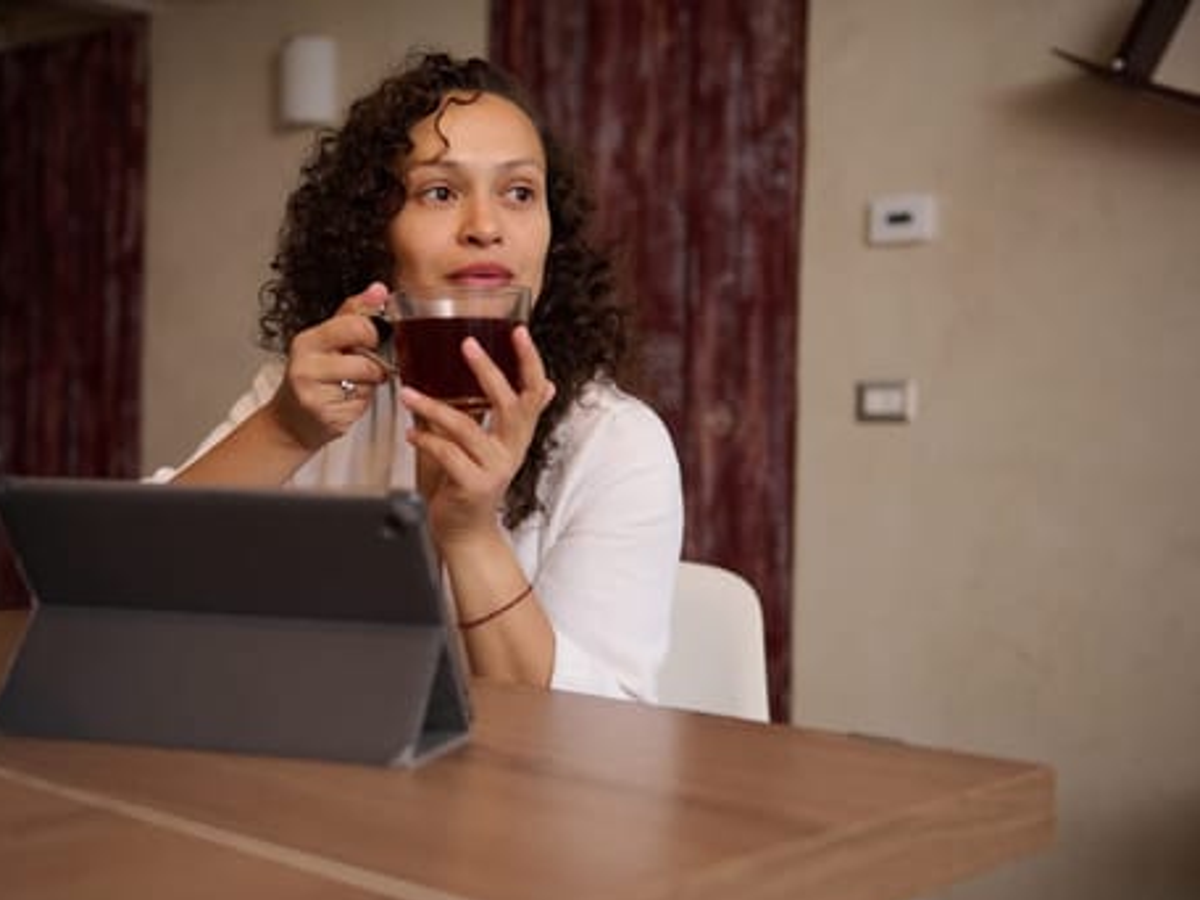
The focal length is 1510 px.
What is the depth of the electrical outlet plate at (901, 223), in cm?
329.3
